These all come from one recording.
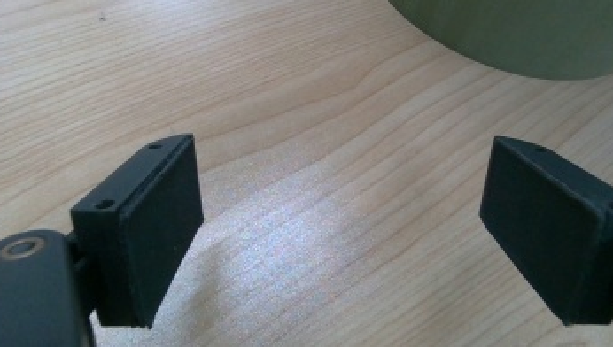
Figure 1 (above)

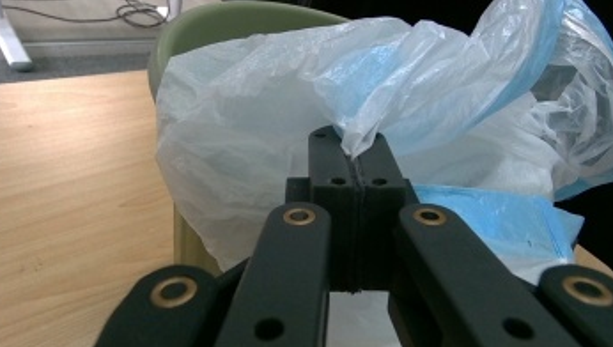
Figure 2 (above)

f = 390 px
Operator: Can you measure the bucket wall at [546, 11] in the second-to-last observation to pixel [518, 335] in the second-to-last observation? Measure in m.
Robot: The straight-line distance between the bucket wall at [546, 11] in the second-to-last observation and pixel [518, 335] in the second-to-last observation is 0.12 m.
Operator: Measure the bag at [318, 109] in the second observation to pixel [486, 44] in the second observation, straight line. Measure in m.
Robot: The vector from the bag at [318, 109] in the second observation to pixel [486, 44] in the second observation has a length of 0.06 m.
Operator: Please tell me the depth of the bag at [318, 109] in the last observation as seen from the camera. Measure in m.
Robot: In camera coordinates, the bag at [318, 109] in the last observation has a depth of 0.13 m.
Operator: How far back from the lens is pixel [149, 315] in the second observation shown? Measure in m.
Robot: The distance from the camera to pixel [149, 315] in the second observation shown comes out to 0.06 m.
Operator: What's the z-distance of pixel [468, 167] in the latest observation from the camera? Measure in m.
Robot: Pixel [468, 167] in the latest observation lies at roughly 0.14 m from the camera.
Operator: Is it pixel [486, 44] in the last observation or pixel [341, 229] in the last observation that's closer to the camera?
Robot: Between pixel [341, 229] in the last observation and pixel [486, 44] in the last observation, the nearer to the camera turns out to be pixel [341, 229] in the last observation.
